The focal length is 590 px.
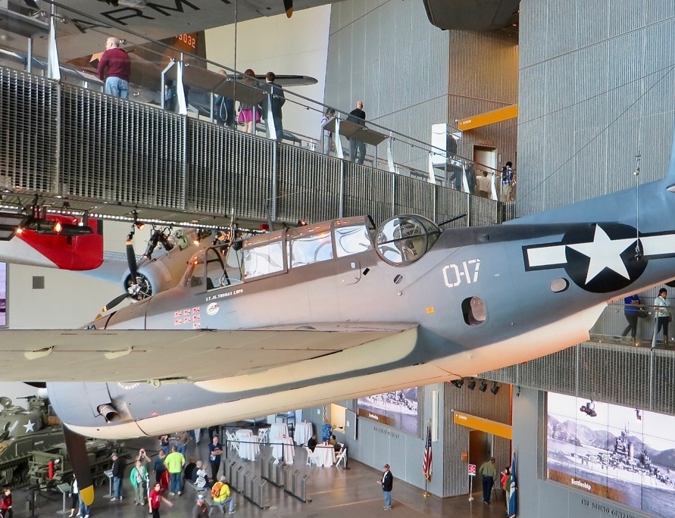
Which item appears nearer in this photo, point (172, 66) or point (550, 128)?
point (172, 66)

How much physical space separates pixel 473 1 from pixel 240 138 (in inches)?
152

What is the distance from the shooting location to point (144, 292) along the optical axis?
9.02 m

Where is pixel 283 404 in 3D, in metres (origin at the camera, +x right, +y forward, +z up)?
(-0.59, 6.52, -1.63)

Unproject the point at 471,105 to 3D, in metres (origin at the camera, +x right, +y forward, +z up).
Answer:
(4.01, 17.52, 4.54)

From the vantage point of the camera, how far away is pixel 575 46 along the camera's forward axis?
12506 mm

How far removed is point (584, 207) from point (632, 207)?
44cm

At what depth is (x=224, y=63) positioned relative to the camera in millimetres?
25967

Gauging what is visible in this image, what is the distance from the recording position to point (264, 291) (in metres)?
6.70

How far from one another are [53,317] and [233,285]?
18.0 metres

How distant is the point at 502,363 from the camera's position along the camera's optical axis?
5.98 m

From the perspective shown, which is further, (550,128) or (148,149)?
(550,128)

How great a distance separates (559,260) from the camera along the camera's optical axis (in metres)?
5.53

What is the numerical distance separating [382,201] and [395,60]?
31.6ft

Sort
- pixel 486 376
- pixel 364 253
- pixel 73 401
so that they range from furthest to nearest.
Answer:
1. pixel 486 376
2. pixel 73 401
3. pixel 364 253

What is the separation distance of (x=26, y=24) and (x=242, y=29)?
1997 centimetres

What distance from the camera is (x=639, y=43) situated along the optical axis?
11197 millimetres

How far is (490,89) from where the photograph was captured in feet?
58.6

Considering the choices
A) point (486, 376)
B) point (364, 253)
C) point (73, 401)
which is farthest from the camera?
point (486, 376)

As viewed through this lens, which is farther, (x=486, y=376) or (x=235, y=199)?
(x=486, y=376)

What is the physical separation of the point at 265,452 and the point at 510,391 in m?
7.77

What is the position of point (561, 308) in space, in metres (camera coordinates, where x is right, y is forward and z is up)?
(2.16, 5.53, -0.48)

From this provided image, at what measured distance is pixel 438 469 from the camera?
588 inches
